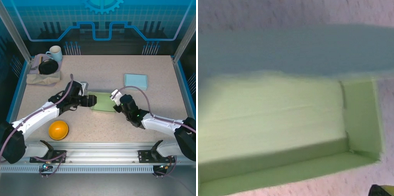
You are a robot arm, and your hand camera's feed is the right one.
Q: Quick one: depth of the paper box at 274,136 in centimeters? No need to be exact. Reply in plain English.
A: It's roughly 26 centimeters from the lens.
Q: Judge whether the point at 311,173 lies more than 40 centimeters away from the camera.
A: No.
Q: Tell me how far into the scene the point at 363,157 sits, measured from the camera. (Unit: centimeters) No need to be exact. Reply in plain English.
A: Close to 28 centimeters.
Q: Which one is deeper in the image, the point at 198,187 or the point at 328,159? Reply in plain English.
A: I'd go with the point at 328,159.
